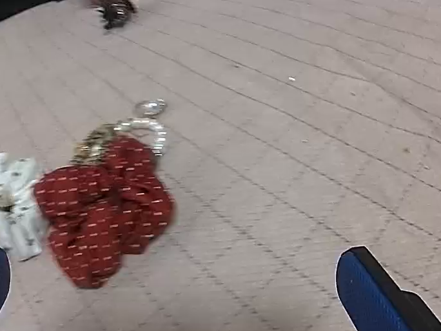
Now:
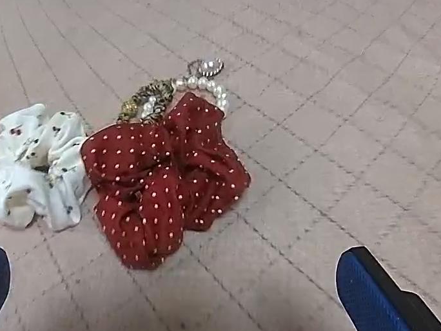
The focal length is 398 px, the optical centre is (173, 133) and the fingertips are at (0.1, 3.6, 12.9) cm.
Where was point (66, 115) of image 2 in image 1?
[25, 161]
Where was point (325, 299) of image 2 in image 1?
[241, 307]
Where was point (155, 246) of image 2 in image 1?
[94, 268]
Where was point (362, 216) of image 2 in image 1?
[279, 232]
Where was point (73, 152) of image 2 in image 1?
[30, 193]
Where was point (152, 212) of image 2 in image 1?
[92, 240]
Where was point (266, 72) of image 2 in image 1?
[203, 107]
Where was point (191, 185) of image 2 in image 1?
[124, 215]
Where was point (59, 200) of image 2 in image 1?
[21, 235]
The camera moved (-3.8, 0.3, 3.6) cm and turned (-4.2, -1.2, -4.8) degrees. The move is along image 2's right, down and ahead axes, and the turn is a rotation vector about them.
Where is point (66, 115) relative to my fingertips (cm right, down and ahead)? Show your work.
In image 1: (25, 161)
Lens distortion: too large to triangulate
Estimated depth: about 26.2 cm
Right of the camera: about -7.3 cm
Down from the camera: about -1.3 cm
From the fingertips = (right, down, depth) - fingertips = (-7.3, -1.3, 26.2) - (0.1, 3.6, 12.9) = (-7.4, -4.9, 13.3) cm
Between the fingers? no
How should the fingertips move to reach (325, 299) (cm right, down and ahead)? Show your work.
In image 1: (241, 307)
Lens distortion: too large to triangulate
Estimated depth: about 16.5 cm
Right of the camera: about 7.1 cm
Down from the camera: about 7.8 cm
From the fingertips = (right, down, depth) - fingertips = (7.1, 7.8, 16.5) - (0.1, 3.6, 12.9) = (7.0, 4.2, 3.6) cm
Between the fingers? no
